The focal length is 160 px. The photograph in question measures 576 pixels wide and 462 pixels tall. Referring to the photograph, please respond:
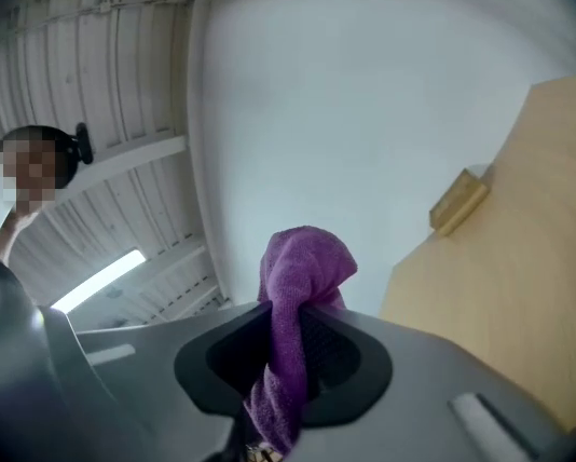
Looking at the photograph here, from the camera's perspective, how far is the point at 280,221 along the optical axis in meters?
1.107

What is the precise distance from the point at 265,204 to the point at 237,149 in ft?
1.396

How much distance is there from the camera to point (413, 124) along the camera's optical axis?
1.340ft

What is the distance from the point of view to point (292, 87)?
1.927 ft

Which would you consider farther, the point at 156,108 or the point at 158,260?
the point at 158,260

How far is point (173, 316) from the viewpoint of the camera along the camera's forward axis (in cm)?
251.6

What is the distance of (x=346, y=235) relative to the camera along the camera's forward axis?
2.742ft

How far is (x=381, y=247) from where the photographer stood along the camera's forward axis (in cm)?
73.6

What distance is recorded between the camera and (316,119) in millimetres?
614

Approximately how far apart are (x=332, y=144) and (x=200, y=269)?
10.094 ft

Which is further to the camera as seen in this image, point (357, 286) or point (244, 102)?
point (357, 286)

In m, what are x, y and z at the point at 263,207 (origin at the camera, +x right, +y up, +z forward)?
(-0.173, 0.164, 1.146)

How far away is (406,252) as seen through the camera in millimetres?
658

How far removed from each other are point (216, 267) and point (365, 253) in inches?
94.72

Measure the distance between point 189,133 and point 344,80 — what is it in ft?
3.984

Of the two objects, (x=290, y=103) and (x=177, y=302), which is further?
(x=177, y=302)

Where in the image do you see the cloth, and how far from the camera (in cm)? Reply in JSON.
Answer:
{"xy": [293, 306], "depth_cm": 9.6}

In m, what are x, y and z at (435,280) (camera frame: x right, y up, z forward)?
(0.435, -0.151, 0.380)
